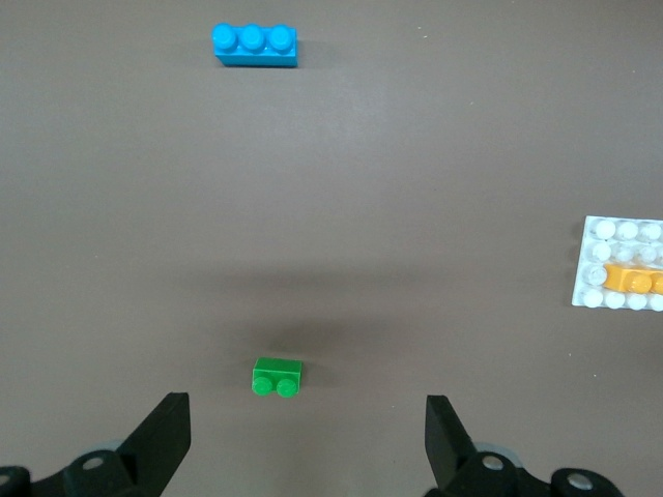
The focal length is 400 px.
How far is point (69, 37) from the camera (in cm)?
48.4
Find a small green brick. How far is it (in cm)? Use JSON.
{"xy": [275, 375], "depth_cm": 52.8}
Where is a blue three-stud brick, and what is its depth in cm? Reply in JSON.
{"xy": [250, 46], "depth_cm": 44.5}
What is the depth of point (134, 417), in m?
0.575
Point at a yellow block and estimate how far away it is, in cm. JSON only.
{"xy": [629, 280], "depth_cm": 51.1}
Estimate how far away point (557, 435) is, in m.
0.600
